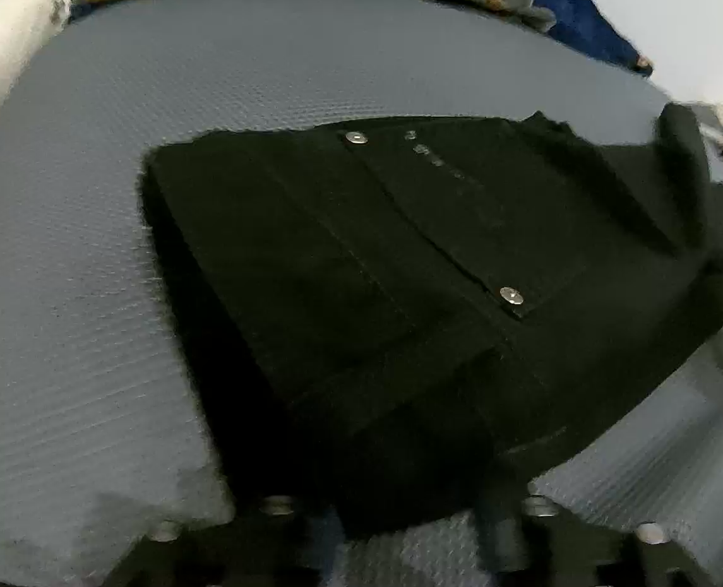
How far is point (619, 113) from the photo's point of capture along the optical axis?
38.5cm

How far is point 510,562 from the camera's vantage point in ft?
0.193

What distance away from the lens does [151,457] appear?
0.101 meters

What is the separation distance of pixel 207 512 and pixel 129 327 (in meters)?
0.067

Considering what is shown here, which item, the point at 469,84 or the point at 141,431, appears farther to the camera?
the point at 469,84

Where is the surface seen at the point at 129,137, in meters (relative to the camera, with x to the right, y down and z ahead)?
(-0.118, -0.080, 0.159)

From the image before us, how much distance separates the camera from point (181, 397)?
0.113 meters

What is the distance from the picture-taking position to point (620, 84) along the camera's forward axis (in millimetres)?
468

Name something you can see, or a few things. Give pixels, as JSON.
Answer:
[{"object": "grey mattress", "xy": [59, 283]}]

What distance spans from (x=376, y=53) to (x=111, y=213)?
0.216 m

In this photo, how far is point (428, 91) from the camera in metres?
0.242

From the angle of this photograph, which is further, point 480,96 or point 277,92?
point 480,96

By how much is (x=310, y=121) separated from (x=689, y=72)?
1.167 meters

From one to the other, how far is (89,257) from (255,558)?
0.421 ft

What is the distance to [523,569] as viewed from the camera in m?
0.056

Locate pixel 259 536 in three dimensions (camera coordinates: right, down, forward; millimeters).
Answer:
(-23, 49, 67)

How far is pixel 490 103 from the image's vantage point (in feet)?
0.863

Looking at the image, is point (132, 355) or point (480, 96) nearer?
point (132, 355)
